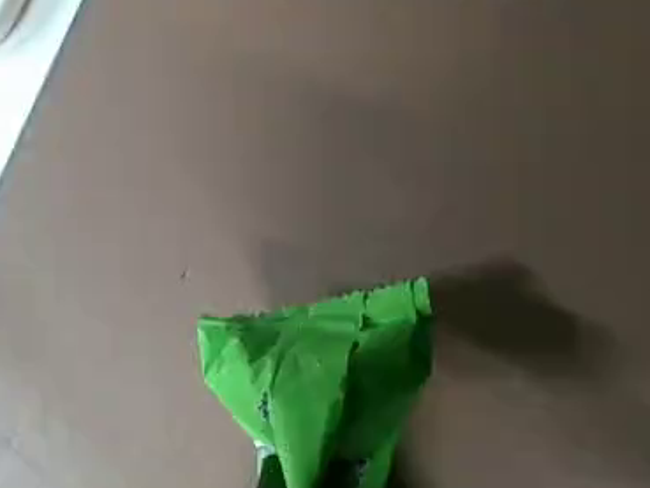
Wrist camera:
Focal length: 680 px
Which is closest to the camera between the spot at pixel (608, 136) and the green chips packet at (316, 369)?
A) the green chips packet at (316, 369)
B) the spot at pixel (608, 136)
A
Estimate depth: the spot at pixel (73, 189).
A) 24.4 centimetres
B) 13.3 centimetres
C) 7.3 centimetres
A
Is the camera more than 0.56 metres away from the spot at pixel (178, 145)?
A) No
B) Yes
A
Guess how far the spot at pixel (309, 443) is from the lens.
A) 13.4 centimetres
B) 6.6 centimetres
A
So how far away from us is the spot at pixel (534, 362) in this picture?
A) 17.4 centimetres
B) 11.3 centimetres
A
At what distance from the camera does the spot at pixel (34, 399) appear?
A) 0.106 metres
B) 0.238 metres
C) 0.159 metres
B
